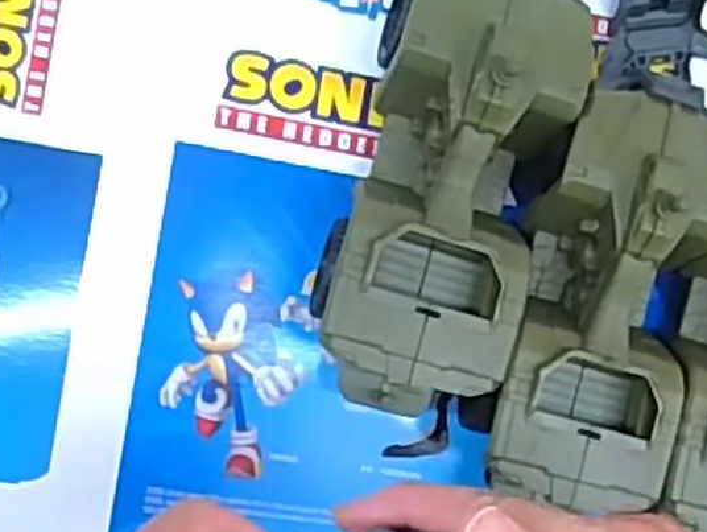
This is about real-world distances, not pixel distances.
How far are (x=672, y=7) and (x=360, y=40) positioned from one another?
0.485ft

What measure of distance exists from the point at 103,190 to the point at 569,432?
0.735 ft

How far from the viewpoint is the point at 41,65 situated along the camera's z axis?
0.450 metres

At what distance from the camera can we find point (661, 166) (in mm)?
414

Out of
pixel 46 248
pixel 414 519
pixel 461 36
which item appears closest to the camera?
pixel 414 519

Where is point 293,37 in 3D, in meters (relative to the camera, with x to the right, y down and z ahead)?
(-0.027, -0.103, 0.464)

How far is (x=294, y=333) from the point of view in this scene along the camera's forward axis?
0.466 metres

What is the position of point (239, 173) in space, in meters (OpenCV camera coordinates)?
(-0.051, -0.041, 0.462)

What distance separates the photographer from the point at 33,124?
448mm

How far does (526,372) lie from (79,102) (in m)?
0.224

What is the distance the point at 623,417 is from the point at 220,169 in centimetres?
20.8

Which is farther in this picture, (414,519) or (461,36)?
(461,36)

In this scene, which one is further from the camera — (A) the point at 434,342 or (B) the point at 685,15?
(B) the point at 685,15

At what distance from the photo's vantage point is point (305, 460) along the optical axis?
1.532 ft

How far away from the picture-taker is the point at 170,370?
1.496ft

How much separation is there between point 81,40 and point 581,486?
0.935 feet

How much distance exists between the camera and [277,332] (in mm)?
465

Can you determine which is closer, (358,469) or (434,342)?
(434,342)

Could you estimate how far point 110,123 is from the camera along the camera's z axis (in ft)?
1.479

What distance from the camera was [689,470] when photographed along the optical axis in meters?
0.425

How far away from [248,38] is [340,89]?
1.84 inches

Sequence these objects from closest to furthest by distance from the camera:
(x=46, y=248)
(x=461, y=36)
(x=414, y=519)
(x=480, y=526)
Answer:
(x=480, y=526) < (x=414, y=519) < (x=461, y=36) < (x=46, y=248)

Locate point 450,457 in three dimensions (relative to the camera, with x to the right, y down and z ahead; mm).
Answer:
(45, 88, 472)
